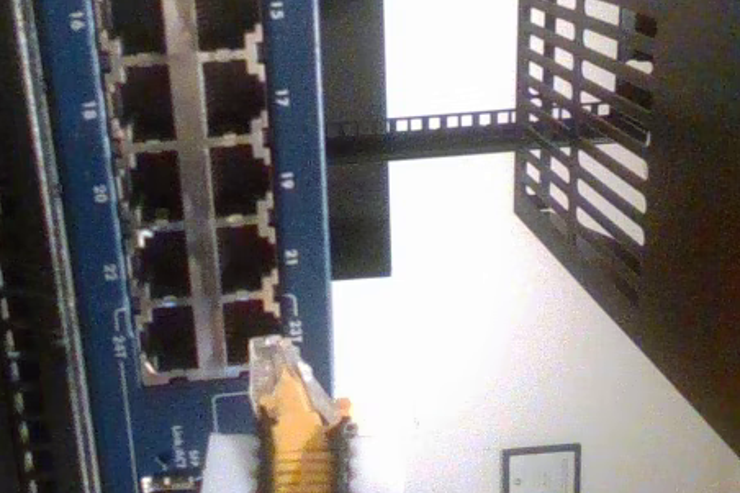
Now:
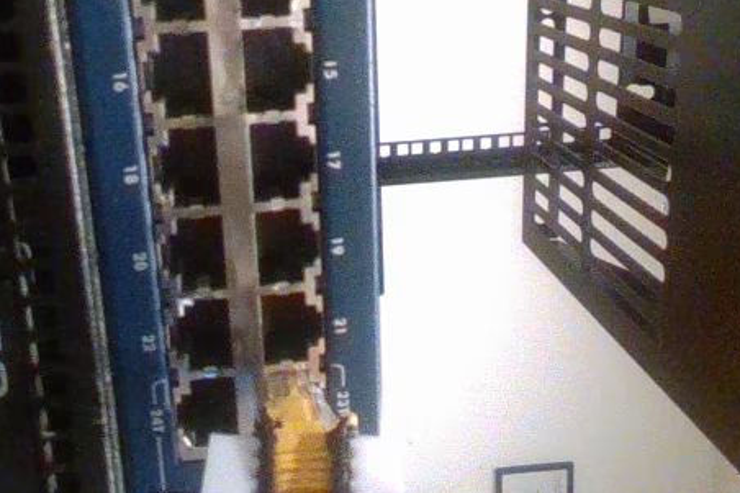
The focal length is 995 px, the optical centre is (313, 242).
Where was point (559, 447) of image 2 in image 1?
[565, 429]
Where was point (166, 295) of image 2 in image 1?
[126, 226]
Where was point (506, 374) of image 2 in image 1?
[513, 356]
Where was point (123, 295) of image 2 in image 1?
[85, 226]
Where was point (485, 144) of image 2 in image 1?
[484, 121]
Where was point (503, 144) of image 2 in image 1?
[501, 121]
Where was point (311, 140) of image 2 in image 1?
[261, 78]
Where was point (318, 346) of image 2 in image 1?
[271, 276]
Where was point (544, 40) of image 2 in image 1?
[535, 11]
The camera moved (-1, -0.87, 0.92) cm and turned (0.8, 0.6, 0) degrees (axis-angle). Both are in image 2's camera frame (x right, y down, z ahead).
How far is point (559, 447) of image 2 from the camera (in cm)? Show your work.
Match in image 1: (565, 429)
Lens distortion: small
Without the rotation = (565, 429) rotated by (-0.8, -0.6, 0) degrees = (555, 443)
Parallax in x = 555 - 559 = -4 px, too small to triangulate
Depth: about 319.0 cm
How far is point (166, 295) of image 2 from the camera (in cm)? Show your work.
Match in image 1: (126, 226)
Lens distortion: small
Without the rotation = (126, 226) rotated by (-0.8, -0.6, 0) degrees = (115, 240)
Parallax in y = 240 - 295 = -55 px
Pixels from centre = 240 - 242 = -2 px
Depth = (focal length * move down - pixels from centre * move ahead) / parallax = (995 * (-0.87) - (-2) * 0.92) / (-55) = (-865.65 - (-1.84)) / (-55) = -863.81 / (-55) = 15.7 cm
